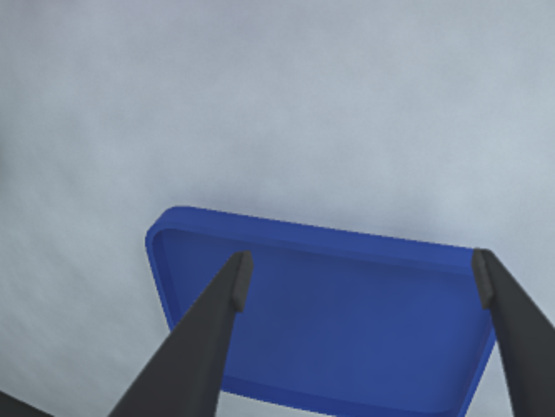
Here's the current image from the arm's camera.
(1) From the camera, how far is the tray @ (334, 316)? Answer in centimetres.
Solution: Approximately 22.7 centimetres
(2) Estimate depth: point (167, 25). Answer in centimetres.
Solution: Approximately 17.4 centimetres
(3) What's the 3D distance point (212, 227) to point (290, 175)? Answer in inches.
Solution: Approximately 1.7 inches
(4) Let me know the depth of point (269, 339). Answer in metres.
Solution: Approximately 0.254 metres
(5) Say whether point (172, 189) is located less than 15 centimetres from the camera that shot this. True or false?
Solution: False
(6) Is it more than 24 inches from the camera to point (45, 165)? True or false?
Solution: False
